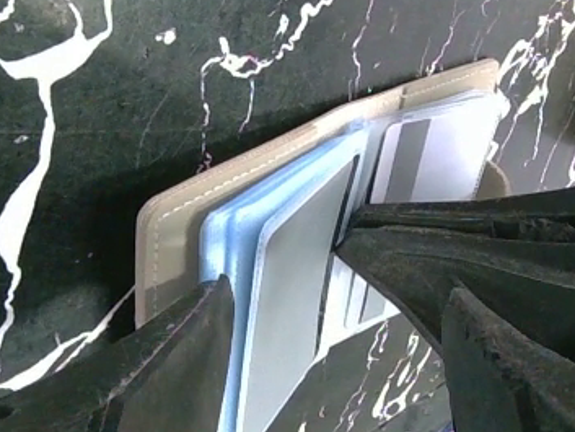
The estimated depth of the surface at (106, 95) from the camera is 13 centimetres.
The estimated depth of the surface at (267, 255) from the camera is 15 centimetres.
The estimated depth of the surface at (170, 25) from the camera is 13 centimetres.
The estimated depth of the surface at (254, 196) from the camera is 15 centimetres.
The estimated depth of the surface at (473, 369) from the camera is 11 centimetres.
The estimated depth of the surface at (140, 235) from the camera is 14 centimetres.
